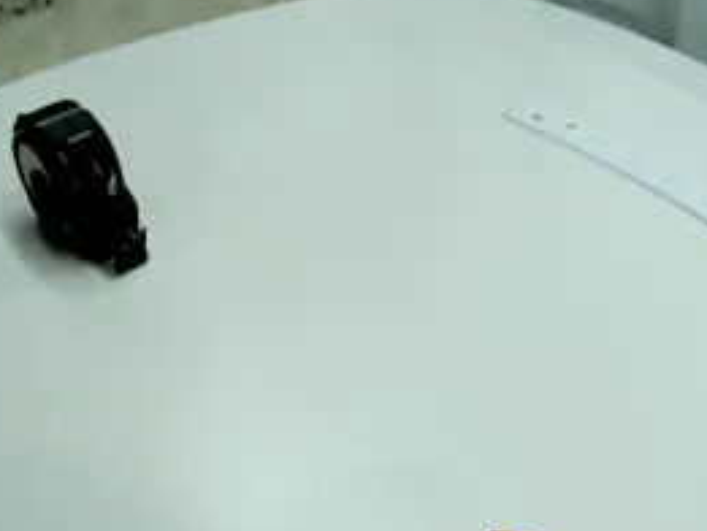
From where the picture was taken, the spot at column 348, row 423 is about 25.4cm away.
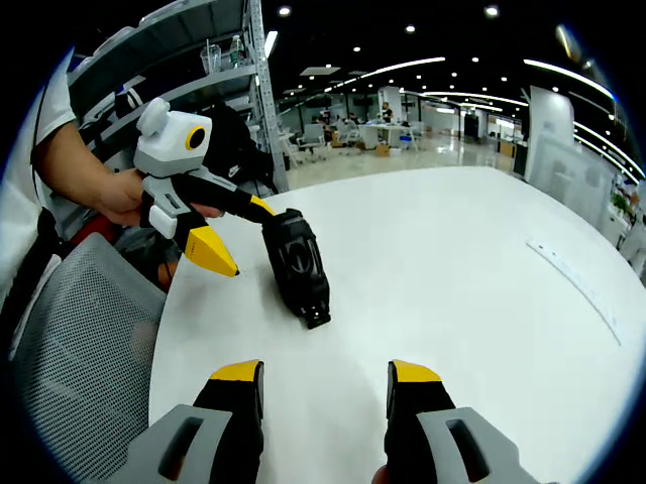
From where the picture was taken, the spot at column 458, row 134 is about 433.3cm away.
